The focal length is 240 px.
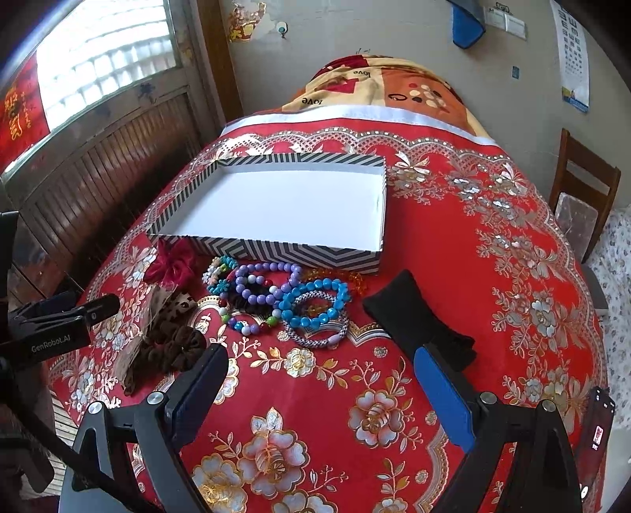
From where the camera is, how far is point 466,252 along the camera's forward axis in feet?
0.87

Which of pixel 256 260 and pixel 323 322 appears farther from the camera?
pixel 256 260

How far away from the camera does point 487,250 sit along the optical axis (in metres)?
0.26

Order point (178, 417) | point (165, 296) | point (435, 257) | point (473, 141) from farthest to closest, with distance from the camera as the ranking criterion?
point (473, 141) > point (435, 257) > point (165, 296) > point (178, 417)

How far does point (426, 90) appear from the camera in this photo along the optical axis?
47.2 centimetres

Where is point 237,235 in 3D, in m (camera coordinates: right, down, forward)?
(-0.110, -0.061, 0.317)

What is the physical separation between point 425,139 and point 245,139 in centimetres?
41.3

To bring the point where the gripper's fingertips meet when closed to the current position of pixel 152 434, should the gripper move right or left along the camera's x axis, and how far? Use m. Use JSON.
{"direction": "left", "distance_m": 0.049}

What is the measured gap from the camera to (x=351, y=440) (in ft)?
0.53

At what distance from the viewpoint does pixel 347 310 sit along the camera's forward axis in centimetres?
23.4

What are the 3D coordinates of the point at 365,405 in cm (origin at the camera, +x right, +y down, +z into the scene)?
(3.9, 10.2, 17.7)

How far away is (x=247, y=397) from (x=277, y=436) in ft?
0.14

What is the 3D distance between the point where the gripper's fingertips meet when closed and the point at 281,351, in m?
0.10

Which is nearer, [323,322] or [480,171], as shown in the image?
[323,322]

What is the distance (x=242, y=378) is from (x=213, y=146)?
589 millimetres

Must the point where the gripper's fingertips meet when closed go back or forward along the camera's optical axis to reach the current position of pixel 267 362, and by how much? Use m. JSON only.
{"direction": "forward", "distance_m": 0.080}

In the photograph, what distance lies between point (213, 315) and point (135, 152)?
0.57 meters

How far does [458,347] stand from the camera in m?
0.16

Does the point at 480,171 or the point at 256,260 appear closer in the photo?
the point at 256,260

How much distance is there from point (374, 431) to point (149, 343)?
230mm

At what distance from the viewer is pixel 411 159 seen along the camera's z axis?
16.16 inches

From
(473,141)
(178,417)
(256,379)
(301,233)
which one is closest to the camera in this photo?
(178,417)

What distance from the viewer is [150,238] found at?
0.975 feet

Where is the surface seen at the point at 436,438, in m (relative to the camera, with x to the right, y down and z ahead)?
(0.097, 0.129, 0.150)

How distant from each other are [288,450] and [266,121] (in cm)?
64.0

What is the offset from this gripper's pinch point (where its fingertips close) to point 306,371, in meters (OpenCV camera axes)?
(-0.010, 0.043, 0.072)

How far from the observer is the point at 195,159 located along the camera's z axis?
52.2 cm
